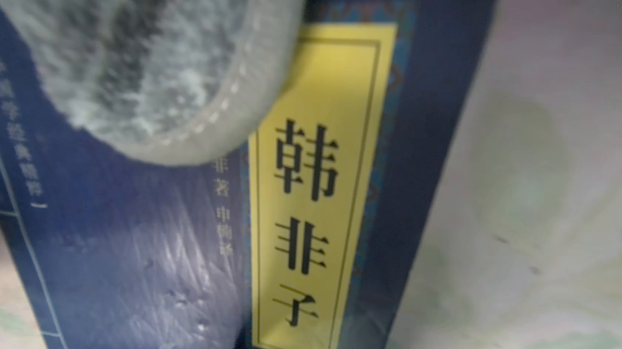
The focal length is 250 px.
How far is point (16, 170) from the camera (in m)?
0.08
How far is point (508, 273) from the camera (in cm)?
8.0
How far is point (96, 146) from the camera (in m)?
0.07
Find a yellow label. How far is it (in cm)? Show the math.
Location: (312, 144)
Edge pixels: (250, 178), (365, 199)
Size in the image = sqrt((365 - 250)^2 + (199 - 178)^2) = 117 px
Real size: about 2.9 cm
Distance = focal length * real size / size in the image = 250 * 2.9 / 117 = 6.2 cm
